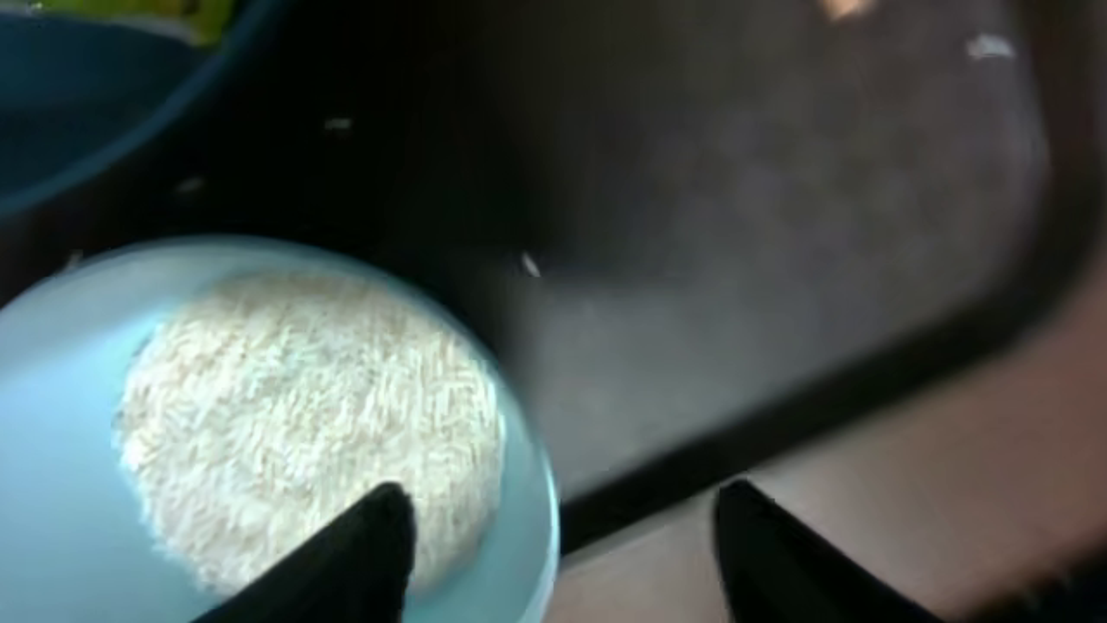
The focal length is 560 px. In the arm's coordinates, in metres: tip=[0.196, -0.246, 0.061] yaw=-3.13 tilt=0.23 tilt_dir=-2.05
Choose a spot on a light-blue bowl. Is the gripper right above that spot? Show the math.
Light-blue bowl: at (87, 573)
Where the gripper would land: (530, 384)
Gap right in the picture ~ -0.107 m
Gap up in the picture ~ -0.038 m
Picture right, in the arm's axes = (cos(yaw), sin(yaw)) = (cos(-3.13), sin(-3.13)) = (-1.000, -0.012)
Picture up, in the arm's axes = (-sin(yaw), cos(yaw)) = (0.012, -1.000)
Move = gap right * picture right + gap up * picture up = -0.107 * (-1.000, -0.012) + (-0.038) * (0.012, -1.000) = (0.107, 0.039) m
Target = tip + move = (0.196, -0.246) + (0.107, 0.039) = (0.303, -0.207) m
Length of the move = sqrt(0.107**2 + 0.039**2) = 0.114 m
Lined up (within 0.02 m)? 0.114 >= 0.02, so no
